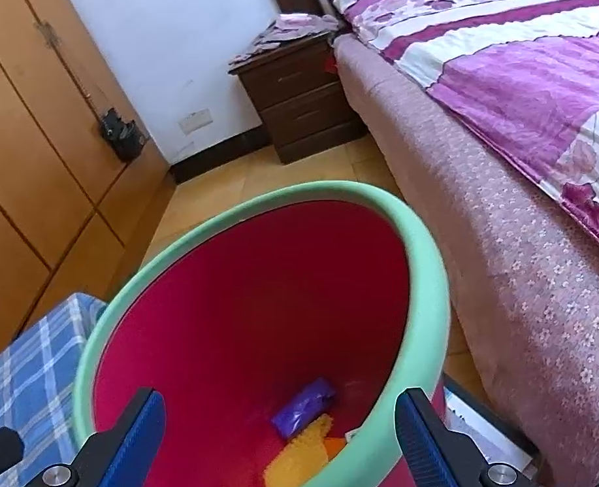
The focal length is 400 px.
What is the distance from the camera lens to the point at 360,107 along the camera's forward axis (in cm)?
131.5

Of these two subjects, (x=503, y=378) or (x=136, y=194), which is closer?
(x=503, y=378)

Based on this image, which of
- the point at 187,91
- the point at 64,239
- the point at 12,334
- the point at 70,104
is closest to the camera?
the point at 12,334

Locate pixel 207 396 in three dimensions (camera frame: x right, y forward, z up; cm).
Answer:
(-8.4, 34.3, -13.8)

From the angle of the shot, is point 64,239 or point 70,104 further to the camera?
point 70,104

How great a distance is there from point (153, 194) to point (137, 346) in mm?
1791

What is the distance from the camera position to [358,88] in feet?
3.780

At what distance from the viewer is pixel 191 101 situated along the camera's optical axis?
201.0 centimetres

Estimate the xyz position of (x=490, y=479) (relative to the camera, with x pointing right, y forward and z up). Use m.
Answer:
(0.040, 0.066, -0.047)

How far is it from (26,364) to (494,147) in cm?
61.1

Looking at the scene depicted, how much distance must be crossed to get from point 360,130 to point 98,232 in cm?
119.5

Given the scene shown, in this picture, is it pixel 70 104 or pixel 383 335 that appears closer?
pixel 383 335

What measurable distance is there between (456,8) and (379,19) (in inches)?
11.77

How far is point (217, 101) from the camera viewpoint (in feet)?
6.624

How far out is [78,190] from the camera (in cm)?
136.0

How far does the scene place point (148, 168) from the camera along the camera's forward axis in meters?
1.953

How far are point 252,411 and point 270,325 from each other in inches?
4.15

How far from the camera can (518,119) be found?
438mm

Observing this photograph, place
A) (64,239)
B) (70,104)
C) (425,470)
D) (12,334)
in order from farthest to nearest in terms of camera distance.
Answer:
(70,104) → (64,239) → (12,334) → (425,470)

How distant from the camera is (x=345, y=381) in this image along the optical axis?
411 mm

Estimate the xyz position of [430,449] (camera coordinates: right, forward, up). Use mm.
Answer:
(31, 80, -46)

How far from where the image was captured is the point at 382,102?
34.08 inches

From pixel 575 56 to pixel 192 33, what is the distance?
5.839ft
